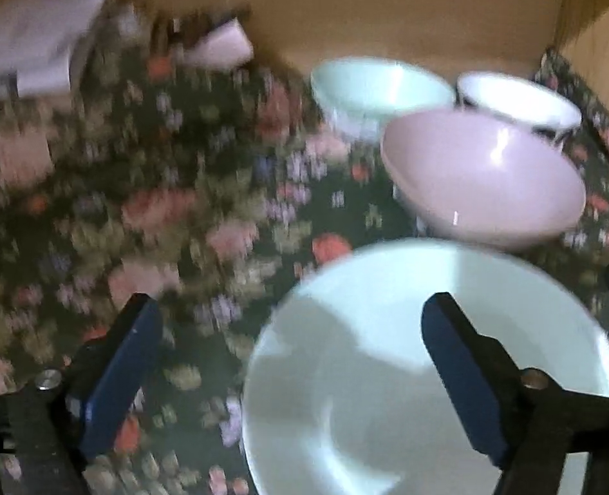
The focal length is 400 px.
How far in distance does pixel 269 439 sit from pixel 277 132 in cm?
28.1

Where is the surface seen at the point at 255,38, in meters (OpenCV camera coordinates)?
(-0.050, -0.217, 0.370)

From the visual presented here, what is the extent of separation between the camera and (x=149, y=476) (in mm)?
157

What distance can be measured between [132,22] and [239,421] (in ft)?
0.953

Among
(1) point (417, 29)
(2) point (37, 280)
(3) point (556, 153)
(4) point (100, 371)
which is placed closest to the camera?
(4) point (100, 371)

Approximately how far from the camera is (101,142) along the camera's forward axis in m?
0.269

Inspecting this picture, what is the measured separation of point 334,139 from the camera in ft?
1.178

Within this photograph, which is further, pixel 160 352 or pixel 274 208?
pixel 274 208

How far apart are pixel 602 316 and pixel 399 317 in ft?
0.505

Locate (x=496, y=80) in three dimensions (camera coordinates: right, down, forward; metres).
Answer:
(0.232, -0.190, 0.401)

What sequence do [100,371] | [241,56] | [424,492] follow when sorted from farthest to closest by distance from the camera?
[241,56], [424,492], [100,371]

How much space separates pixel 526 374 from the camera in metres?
0.076

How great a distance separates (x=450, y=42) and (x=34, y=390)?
50.3 cm

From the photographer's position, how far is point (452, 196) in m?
0.300

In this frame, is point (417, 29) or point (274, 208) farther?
point (417, 29)

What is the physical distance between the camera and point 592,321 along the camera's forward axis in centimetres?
17.9

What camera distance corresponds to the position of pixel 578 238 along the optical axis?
0.273 meters

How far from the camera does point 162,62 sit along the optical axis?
0.261 m

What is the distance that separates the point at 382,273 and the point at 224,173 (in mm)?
168

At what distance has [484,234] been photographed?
209 mm

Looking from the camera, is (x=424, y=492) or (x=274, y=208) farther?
(x=274, y=208)

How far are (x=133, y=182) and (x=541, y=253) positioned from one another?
331 mm

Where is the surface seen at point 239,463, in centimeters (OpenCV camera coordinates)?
(-2.9, 10.4, 16.7)
